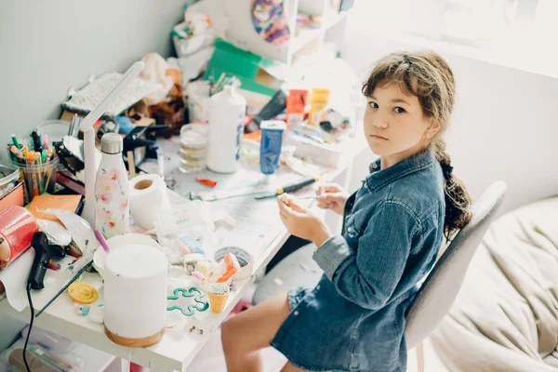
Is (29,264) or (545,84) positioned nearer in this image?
(29,264)

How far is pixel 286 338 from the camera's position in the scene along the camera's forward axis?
1179mm

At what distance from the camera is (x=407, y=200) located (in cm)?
102

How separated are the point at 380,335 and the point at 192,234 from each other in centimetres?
45

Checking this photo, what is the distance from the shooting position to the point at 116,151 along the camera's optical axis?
105cm

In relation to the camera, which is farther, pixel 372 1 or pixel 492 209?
pixel 372 1

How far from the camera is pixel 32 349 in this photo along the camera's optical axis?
1366 mm

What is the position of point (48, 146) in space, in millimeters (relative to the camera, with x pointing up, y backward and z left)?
(89, -1242, 517)

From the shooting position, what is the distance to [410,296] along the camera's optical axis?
47.5 inches

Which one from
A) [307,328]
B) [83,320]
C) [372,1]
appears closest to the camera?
[83,320]

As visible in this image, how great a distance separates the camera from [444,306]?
116 centimetres

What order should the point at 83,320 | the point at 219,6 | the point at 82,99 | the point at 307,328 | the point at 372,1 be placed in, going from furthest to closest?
the point at 372,1
the point at 219,6
the point at 82,99
the point at 307,328
the point at 83,320

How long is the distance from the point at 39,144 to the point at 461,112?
5.03ft

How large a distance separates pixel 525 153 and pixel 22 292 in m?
1.77

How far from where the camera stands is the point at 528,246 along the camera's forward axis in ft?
6.07

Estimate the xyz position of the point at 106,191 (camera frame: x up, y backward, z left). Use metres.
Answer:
(-0.01, -1.07, 0.33)

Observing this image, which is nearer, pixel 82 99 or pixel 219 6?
pixel 82 99

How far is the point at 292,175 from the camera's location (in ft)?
4.94

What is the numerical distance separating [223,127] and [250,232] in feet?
1.04

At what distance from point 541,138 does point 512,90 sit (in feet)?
0.67

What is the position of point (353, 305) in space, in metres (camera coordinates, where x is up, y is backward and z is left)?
(-0.24, -1.13, -0.15)

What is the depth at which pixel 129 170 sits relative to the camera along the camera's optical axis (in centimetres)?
133

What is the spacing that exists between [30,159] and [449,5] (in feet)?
5.58
